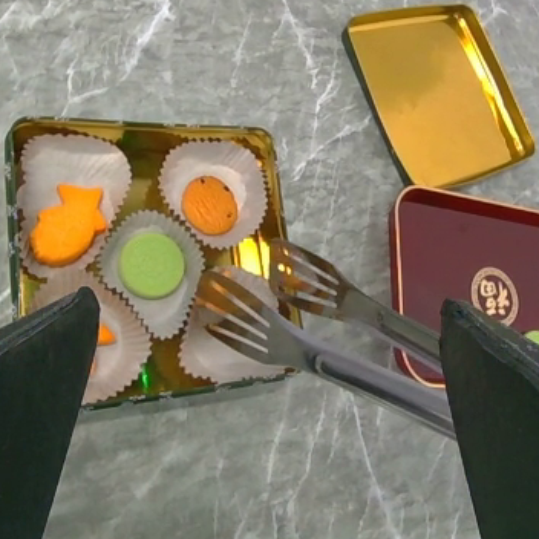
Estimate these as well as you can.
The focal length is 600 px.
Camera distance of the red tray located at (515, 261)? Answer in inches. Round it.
Roughly 22 inches.

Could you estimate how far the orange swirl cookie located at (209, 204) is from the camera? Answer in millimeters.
Roughly 425 millimeters.

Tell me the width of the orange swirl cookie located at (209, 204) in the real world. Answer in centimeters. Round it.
Roughly 4 centimeters.

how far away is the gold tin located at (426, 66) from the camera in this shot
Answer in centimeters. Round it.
Roughly 58 centimeters.

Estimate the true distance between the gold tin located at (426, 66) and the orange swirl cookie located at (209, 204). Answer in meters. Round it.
Roughly 0.28 meters.

